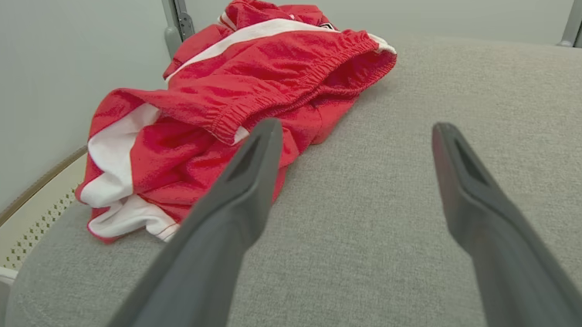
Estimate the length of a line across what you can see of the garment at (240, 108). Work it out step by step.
Actual size ≈ 27.8 cm
Opposite edges: (88, 223), (346, 30)
Apparent size = √((346 - 88)² + (223 - 30)²) = 322 px
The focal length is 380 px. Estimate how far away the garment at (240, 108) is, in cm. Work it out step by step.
Distance from the camera = focal length · actual size / apparent size = 380 · 27.8 / 322 = 32.8 cm
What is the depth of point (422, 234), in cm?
26.3
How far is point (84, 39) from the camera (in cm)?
65.6
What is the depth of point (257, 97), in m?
0.306
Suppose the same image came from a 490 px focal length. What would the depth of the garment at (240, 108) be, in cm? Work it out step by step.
Distance from the camera = focal length · actual size / apparent size = 490 · 27.8 / 322 = 42.3 cm
